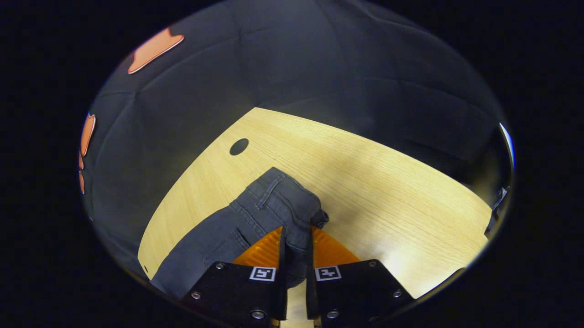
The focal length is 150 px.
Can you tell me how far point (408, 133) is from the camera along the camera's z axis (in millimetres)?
483

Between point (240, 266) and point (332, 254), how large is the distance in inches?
2.50

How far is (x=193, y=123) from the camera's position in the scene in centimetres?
32.1

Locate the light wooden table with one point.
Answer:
[374, 182]

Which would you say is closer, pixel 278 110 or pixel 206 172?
pixel 206 172

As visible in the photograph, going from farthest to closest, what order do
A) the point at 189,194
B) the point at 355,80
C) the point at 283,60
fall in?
the point at 355,80
the point at 283,60
the point at 189,194

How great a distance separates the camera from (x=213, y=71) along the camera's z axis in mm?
259

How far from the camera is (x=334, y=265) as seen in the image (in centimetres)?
7.2

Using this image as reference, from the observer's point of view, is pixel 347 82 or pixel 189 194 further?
pixel 347 82

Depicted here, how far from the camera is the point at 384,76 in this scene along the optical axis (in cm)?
35.8

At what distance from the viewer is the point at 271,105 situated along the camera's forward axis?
46.3 centimetres

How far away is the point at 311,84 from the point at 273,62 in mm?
213

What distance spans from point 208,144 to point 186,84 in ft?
0.736

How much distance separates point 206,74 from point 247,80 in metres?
0.129

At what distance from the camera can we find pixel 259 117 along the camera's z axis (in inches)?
15.00

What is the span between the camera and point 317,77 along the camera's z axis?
1.636 ft

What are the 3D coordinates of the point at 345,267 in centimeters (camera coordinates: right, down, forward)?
(3.1, 6.6, 6.3)

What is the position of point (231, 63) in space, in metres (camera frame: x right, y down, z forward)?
(-0.167, -0.323, 0.273)
